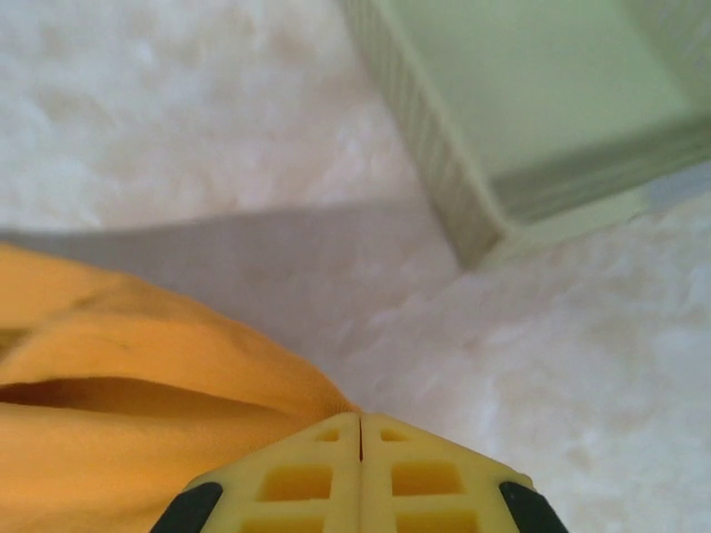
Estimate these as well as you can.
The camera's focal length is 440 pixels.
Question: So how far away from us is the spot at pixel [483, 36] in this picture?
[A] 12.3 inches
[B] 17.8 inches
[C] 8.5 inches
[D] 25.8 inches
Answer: [A]

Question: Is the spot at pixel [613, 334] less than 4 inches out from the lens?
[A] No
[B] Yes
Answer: [A]

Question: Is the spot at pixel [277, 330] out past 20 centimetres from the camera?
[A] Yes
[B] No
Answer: [A]

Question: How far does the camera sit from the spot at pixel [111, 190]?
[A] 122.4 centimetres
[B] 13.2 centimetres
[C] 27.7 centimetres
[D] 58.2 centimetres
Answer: [C]

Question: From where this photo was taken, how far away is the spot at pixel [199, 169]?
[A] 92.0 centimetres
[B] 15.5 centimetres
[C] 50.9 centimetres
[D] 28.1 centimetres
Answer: [D]

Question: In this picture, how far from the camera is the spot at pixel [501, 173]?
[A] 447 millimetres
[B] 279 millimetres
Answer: [B]

